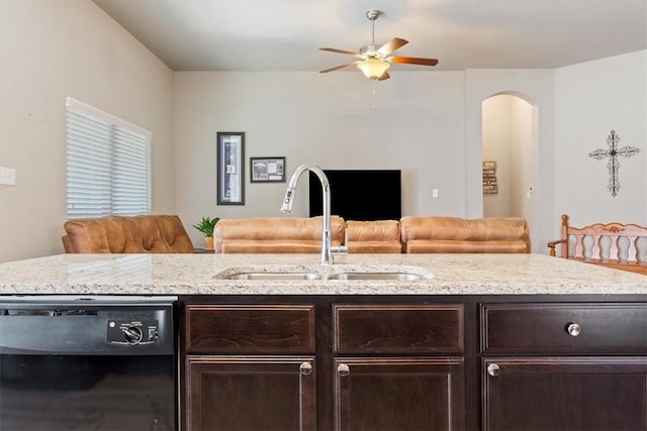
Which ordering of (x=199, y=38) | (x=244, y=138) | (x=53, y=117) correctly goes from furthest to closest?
(x=244, y=138)
(x=199, y=38)
(x=53, y=117)

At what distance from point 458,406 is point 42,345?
3.67 ft

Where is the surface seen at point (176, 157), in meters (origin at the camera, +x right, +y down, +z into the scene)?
(-2.00, -0.78, 5.48)

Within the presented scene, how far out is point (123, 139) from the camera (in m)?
4.04

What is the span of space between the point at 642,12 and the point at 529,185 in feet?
8.00

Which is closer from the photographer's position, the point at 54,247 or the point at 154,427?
the point at 154,427

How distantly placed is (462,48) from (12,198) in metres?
4.51

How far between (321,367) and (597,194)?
5.29m

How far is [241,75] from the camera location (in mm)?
5477

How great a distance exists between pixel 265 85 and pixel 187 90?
3.50 feet

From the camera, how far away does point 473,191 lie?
17.6ft

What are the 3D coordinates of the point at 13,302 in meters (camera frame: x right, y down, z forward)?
(-0.83, 0.23, 1.08)

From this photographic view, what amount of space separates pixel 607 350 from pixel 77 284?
1.43 m

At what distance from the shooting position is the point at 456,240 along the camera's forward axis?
8.78 ft

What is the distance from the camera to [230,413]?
1090 millimetres

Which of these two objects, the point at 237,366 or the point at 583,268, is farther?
the point at 583,268

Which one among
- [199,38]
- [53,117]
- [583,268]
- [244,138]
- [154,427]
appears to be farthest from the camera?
[244,138]

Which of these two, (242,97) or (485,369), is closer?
(485,369)

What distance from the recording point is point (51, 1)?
2.85 metres

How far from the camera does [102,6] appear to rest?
11.7 ft

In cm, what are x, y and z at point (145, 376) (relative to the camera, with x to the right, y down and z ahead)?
(-48, 43, 108)

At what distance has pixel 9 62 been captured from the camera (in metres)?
2.46

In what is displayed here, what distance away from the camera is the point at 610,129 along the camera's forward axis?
16.2 feet
